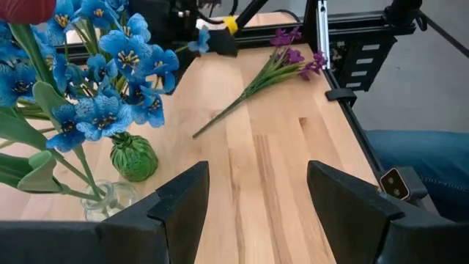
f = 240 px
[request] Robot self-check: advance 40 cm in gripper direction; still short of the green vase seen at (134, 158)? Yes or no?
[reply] No
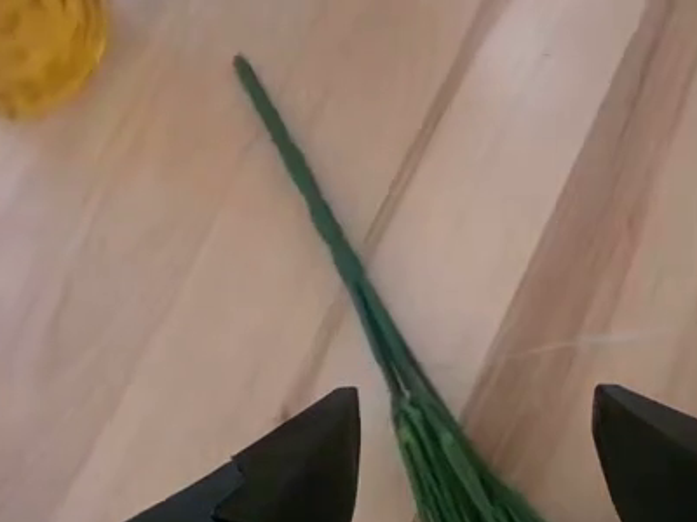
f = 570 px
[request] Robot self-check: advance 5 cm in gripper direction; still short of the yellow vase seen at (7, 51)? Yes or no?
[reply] Yes
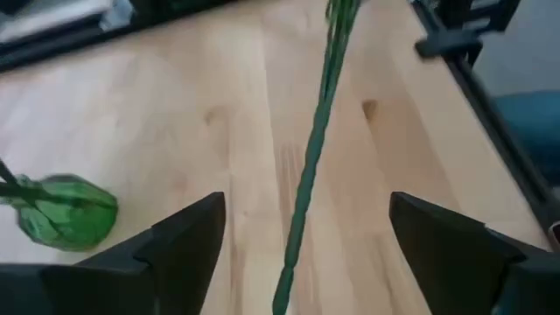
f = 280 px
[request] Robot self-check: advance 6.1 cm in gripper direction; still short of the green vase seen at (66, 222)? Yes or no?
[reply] Yes
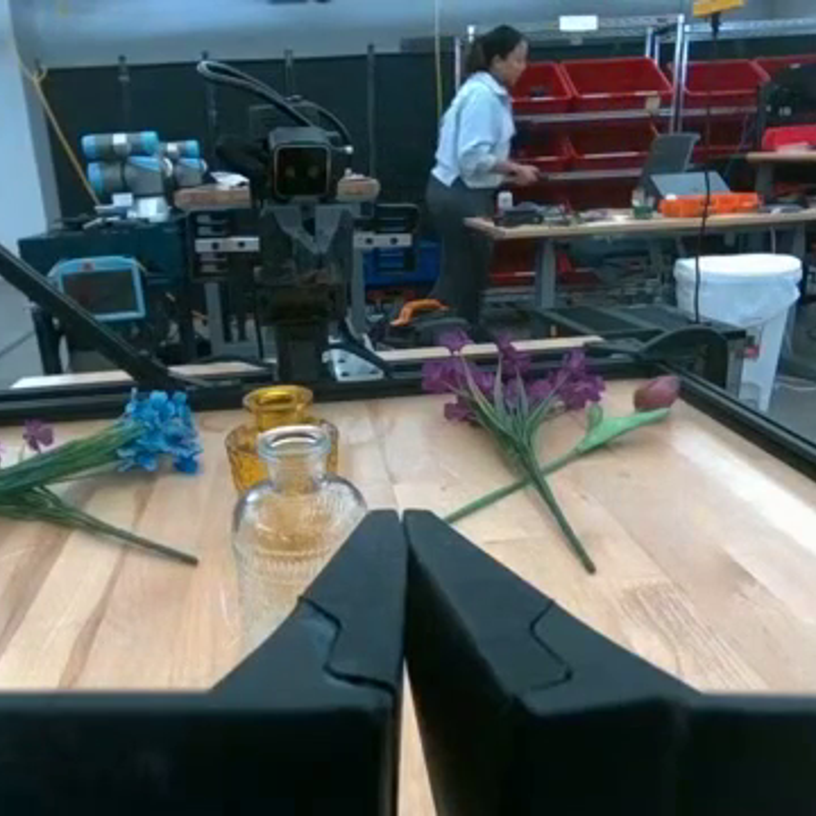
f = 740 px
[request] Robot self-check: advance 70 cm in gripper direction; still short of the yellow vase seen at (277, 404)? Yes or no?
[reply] No
